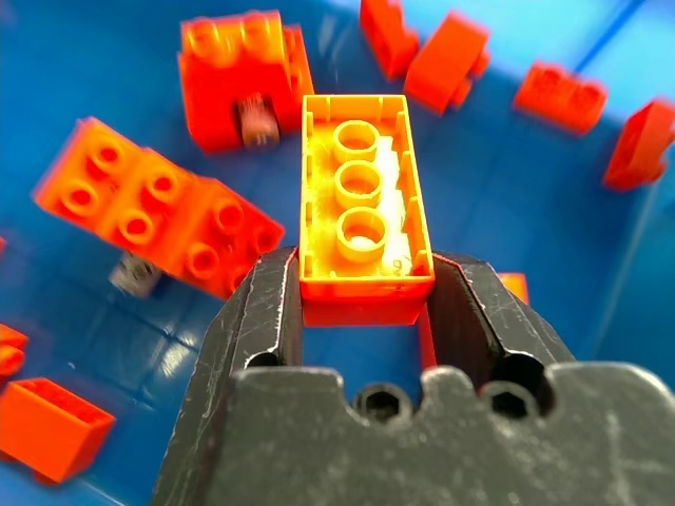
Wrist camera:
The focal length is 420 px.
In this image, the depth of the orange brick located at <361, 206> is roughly 4.1 inches.
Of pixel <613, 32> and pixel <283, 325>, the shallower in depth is pixel <283, 325>.
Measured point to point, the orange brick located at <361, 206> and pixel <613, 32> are 6.0 inches apart.
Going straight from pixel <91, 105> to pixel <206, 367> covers 6.2 inches.
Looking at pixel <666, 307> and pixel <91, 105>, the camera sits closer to pixel <666, 307>.
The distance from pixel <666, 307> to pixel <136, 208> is 7.3 inches.
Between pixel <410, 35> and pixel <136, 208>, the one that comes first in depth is pixel <136, 208>.
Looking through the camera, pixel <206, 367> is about 2.5 inches away.
